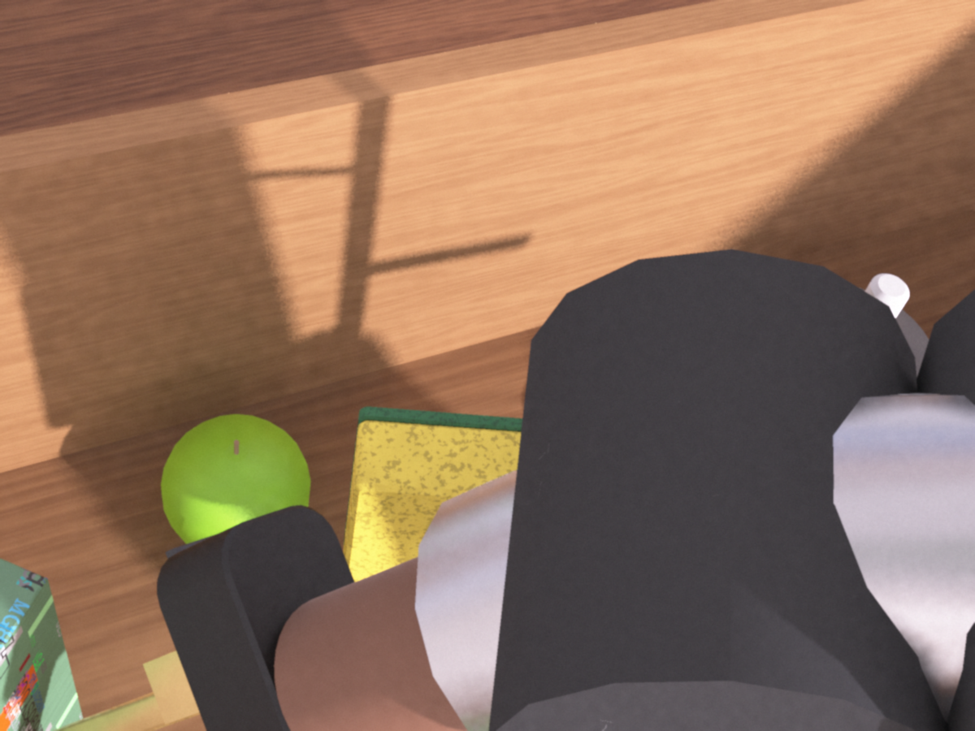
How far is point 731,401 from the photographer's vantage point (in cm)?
32.5

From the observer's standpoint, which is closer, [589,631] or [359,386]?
[589,631]

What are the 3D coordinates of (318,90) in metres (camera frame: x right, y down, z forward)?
(-0.076, -0.124, 0.624)

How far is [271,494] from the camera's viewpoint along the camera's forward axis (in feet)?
2.27

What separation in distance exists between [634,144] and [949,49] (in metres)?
0.20

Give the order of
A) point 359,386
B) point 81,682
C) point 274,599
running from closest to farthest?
1. point 274,599
2. point 81,682
3. point 359,386

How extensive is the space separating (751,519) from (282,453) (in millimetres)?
429

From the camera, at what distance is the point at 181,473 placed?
2.274ft

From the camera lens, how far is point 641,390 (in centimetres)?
33.4

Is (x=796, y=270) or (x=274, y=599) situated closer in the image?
(x=796, y=270)

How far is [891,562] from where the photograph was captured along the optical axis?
12.03 inches

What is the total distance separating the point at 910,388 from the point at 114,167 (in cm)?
36.8

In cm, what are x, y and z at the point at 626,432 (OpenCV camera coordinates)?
(3.3, 1.6, 32.8)

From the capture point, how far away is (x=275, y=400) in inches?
31.40

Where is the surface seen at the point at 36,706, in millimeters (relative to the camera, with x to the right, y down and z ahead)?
(-178, 135, 545)

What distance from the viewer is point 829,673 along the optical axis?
28.8cm

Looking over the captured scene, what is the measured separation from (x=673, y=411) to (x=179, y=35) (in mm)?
1745

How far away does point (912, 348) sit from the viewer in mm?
828

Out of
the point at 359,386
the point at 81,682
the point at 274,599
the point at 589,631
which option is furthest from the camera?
the point at 359,386

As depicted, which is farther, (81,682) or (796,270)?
(81,682)

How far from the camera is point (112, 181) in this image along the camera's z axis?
0.60m

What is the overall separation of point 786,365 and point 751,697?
0.275 feet

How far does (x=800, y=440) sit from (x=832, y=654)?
53 mm
